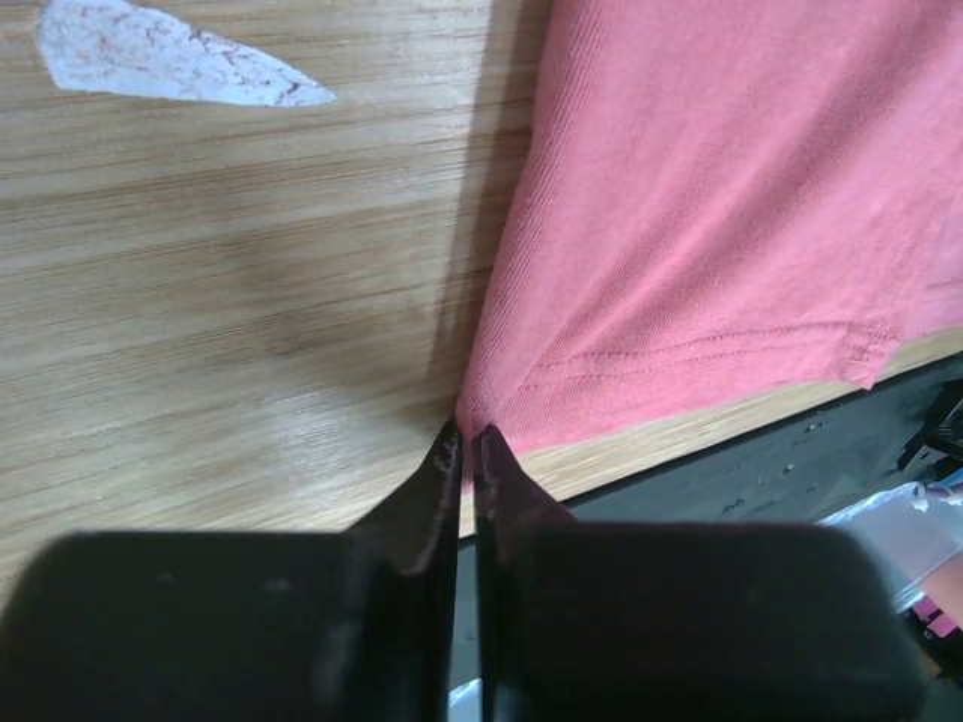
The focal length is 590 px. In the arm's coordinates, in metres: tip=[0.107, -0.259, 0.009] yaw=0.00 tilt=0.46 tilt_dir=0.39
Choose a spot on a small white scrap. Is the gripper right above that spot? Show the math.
Small white scrap: pixel (101, 45)
Spot straight below the gripper: (466, 431)
Gap right in the picture ≈ -0.050 m
Gap up in the picture ≈ 0.093 m
Picture right, in the arm's axes = (cos(yaw), sin(yaw)) = (cos(0.00), sin(0.00)) = (1.000, 0.000)
Picture up, in the arm's axes = (-sin(yaw), cos(yaw)) = (0.000, 1.000)
Move = gap right · picture right + gap up · picture up = -0.050 · (1.000, 0.000) + 0.093 · (0.000, 1.000) = (-0.050, 0.093) m
New position = tip + move = (0.107, -0.259) + (-0.050, 0.093) = (0.057, -0.166) m
Length of the move = √((-0.050)² + 0.093²) = 0.106 m
Lined up (within 0.02 m)? 0.106 ≥ 0.02, so no
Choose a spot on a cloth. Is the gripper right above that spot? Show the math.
Cloth: pixel (733, 226)
Spot straight below the gripper: (466, 431)
Gap right in the picture ≈ 0.069 m
Gap up in the picture ≈ 0.044 m
Picture right, in the arm's axes = (cos(yaw), sin(yaw)) = (cos(0.00), sin(0.00)) = (1.000, 0.000)
Picture up, in the arm's axes = (-sin(yaw), cos(yaw)) = (0.000, 1.000)
Move = gap right · picture right + gap up · picture up = 0.069 · (1.000, 0.000) + 0.044 · (0.000, 1.000) = (0.069, 0.044) m
New position = tip + move = (0.107, -0.259) + (0.069, 0.044) = (0.176, -0.215) m
Length of the move = √(0.069² + 0.044²) = 0.082 m
Lined up (within 0.02 m)? 0.082 ≥ 0.02, so no
